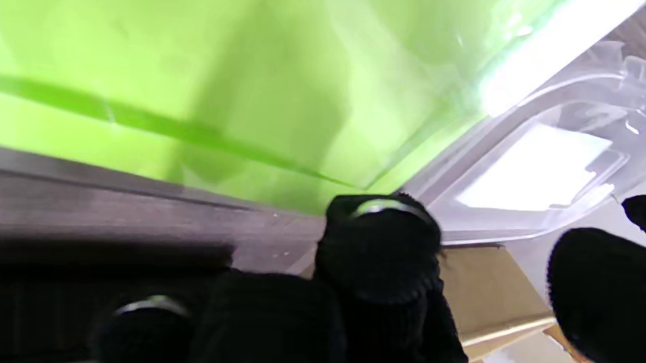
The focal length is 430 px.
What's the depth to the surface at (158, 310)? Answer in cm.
Approximately 6.3 centimetres.
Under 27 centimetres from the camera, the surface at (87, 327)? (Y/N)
Y.
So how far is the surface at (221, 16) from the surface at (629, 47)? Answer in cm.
Approximately 14.6 centimetres.
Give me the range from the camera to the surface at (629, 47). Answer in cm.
Approximately 15.6 centimetres.
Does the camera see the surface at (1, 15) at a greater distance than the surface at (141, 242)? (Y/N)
N.
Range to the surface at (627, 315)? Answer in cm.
Approximately 6.6 centimetres.
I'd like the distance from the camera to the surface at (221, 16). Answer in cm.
Approximately 8.9 centimetres.
